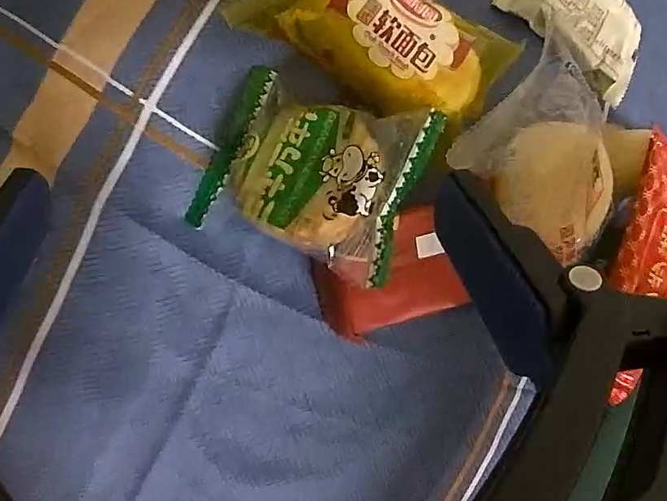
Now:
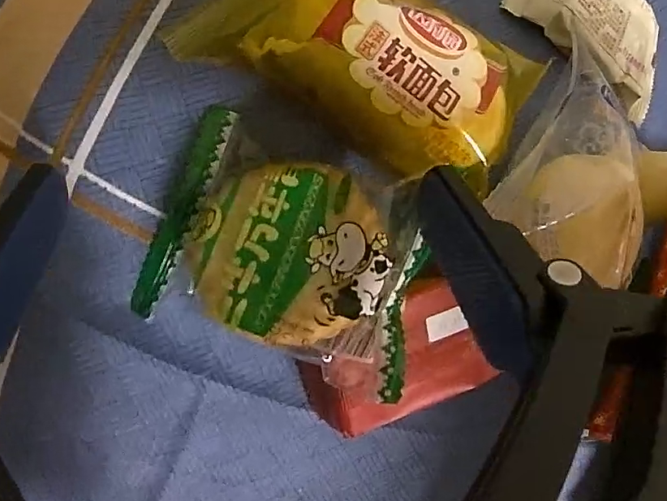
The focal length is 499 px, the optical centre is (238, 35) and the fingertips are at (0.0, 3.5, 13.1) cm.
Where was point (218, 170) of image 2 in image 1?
[260, 113]
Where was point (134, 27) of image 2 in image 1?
[198, 6]
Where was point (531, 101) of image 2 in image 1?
[508, 74]
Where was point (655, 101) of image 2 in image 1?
[633, 88]
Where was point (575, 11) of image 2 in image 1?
[555, 8]
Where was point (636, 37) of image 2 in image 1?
[613, 32]
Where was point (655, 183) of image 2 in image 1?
[624, 153]
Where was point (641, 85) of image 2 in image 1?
[617, 72]
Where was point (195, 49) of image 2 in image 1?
[243, 19]
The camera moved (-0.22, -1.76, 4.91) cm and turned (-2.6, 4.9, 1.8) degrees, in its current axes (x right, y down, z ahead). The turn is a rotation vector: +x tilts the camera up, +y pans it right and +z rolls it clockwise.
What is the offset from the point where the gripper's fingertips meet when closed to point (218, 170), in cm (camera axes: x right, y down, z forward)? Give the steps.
In image 1: (260, 113)
Lens distortion: small
With the camera's turn undone = (260, 113) rotated by (2.6, -4.9, -1.8) degrees = (219, 90)
Shift in y = 90 - 170 = -80 px
Pixels from centre = 90 - 35 = 55 px
Depth = (focal length · move down - pixels from centre · move ahead) / shift = (499 · (-1.76) - 55 · 4.91) / (-80) = (-878.24 - 270.05) / (-80) = -1148.29 / (-80) = 14.4 cm
Right of the camera = (x - centre x) · depth / focal length = (218 - 238) · 14.4 / 499 = -0.6 cm
Down from the camera = (y - centre y) · depth / focal length = (170 - 35) · 14.4 / 499 = 3.9 cm
From the fingertips = (right, down, depth) - fingertips = (-0.6, 3.9, 14.4) - (0.0, 3.5, 13.1) = (-0.6, 0.4, 1.3) cm
Is that point where the fingertips would close? maybe
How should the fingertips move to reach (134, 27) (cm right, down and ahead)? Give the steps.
In image 1: (198, 6)
Lens distortion: small
With the camera's turn undone = (198, 6) rotated by (2.6, -4.9, -1.8) degrees = (153, -15)
Shift in y = -15 - 27 = -42 px
Pixels from centre = -15 - 35 = -50 px
Depth = (focal length · move down - pixels from centre · move ahead) / shift = (499 · (-1.76) - (-50) · 4.91) / (-42) = (-878.24 - (-245.5)) / (-42) = -632.74 / (-42) = 15.1 cm
Right of the camera = (x - centre x) · depth / focal length = (134 - 238) · 15.1 / 499 = -3.1 cm
Down from the camera = (y - centre y) · depth / focal length = (27 - 35) · 15.1 / 499 = -0.2 cm
From the fingertips = (right, down, depth) - fingertips = (-3.1, -0.2, 15.1) - (0.0, 3.5, 13.1) = (-3.1, -3.7, 2.0) cm
Is that point where the fingertips would close? no
